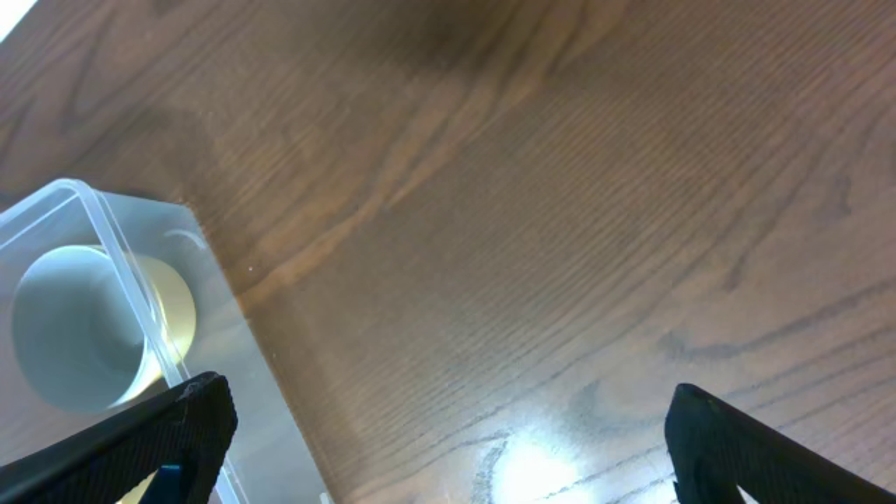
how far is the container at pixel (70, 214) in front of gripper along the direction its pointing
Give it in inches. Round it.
8 inches
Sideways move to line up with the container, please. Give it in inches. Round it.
10 inches to the left
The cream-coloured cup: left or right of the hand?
left
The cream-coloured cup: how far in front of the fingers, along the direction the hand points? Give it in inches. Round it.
8 inches
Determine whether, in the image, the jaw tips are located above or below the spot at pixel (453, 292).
below
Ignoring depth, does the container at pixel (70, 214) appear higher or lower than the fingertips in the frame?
higher
